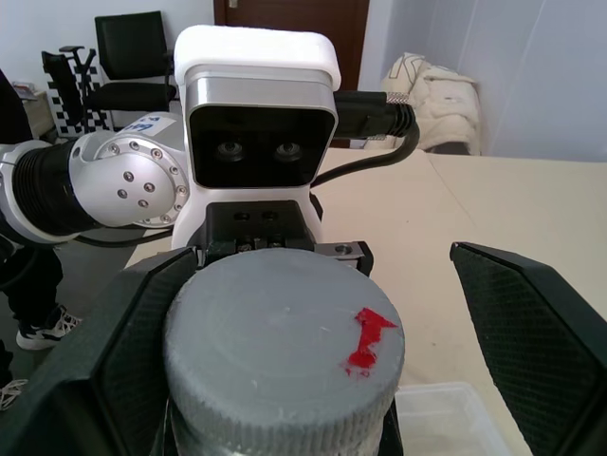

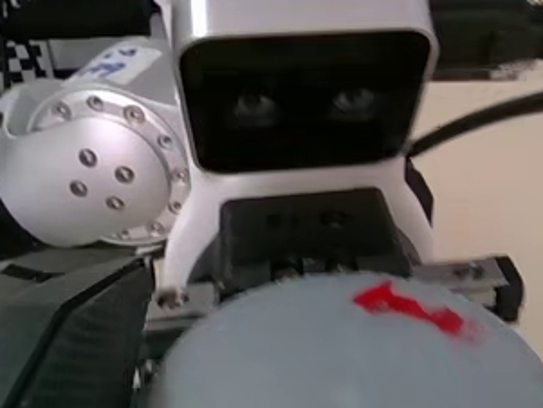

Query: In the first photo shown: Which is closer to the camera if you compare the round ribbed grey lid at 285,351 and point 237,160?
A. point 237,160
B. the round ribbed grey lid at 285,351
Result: B. the round ribbed grey lid at 285,351
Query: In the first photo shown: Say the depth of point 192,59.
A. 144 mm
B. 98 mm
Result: B. 98 mm
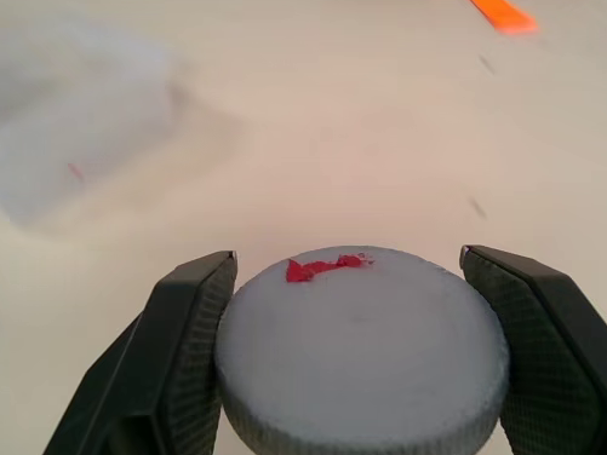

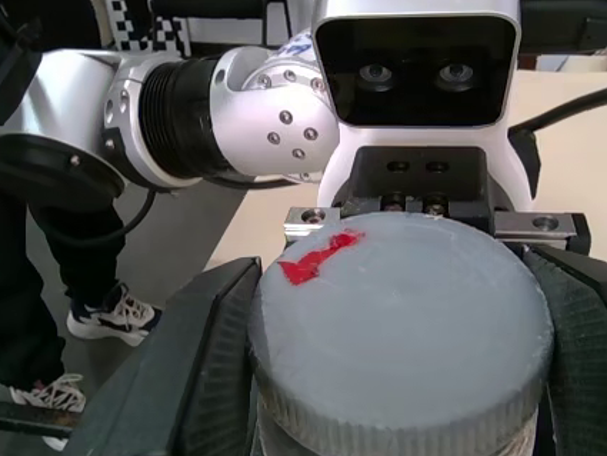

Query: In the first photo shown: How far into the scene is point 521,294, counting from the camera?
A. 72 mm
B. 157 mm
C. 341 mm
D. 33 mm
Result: A. 72 mm
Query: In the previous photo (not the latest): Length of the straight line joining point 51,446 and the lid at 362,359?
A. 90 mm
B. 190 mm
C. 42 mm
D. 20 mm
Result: C. 42 mm
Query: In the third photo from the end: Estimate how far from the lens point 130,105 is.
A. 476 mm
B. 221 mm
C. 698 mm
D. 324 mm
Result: B. 221 mm
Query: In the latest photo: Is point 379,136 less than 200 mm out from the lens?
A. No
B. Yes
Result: B. Yes
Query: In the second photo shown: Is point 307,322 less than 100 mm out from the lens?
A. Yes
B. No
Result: A. Yes
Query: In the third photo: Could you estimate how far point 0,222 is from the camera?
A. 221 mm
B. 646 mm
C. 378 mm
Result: A. 221 mm
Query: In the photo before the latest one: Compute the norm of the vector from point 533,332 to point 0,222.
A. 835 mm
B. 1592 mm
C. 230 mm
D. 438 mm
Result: C. 230 mm
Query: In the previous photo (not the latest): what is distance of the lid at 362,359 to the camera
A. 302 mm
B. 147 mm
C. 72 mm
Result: C. 72 mm
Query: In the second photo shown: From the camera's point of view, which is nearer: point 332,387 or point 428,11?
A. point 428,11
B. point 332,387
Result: B. point 332,387
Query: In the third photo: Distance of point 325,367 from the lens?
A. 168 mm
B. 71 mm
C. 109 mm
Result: B. 71 mm
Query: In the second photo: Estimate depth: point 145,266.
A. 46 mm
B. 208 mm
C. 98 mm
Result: C. 98 mm
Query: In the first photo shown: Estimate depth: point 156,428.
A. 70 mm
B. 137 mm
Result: A. 70 mm
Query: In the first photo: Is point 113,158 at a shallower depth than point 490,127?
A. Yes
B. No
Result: A. Yes
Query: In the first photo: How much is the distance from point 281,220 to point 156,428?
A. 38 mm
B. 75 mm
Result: B. 75 mm
